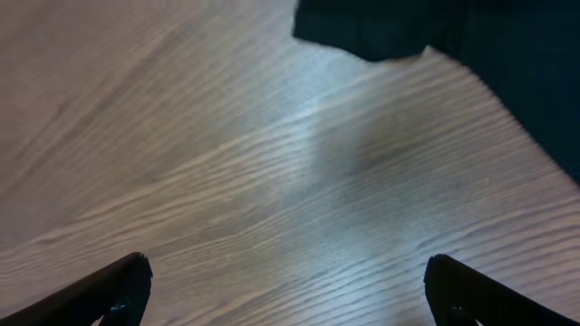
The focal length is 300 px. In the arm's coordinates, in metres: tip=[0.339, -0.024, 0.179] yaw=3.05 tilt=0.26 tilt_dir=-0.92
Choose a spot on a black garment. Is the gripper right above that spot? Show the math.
Black garment: pixel (512, 37)
Going straight down, the gripper lands at: (324, 150)
Error right in the image ≈ 0.143 m
Error up in the image ≈ 0.096 m
Image right, in the arm's axes = (cos(yaw), sin(yaw)) = (cos(3.05), sin(3.05)) = (-0.996, 0.091)
Image up, in the arm's axes = (-sin(yaw), cos(yaw)) = (-0.091, -0.996)
Move = error right × image right + error up × image up = 0.143 × (-0.996, 0.091) + 0.096 × (-0.091, -0.996) = (-0.151, -0.083) m
Goal = tip + move = (0.339, -0.024) + (-0.151, -0.083) = (0.188, -0.107) m
Length of the move = √((-0.151)² + (-0.083)²) = 0.172 m
Lined up (within 0.02 m)? 0.172 ≥ 0.02, so no
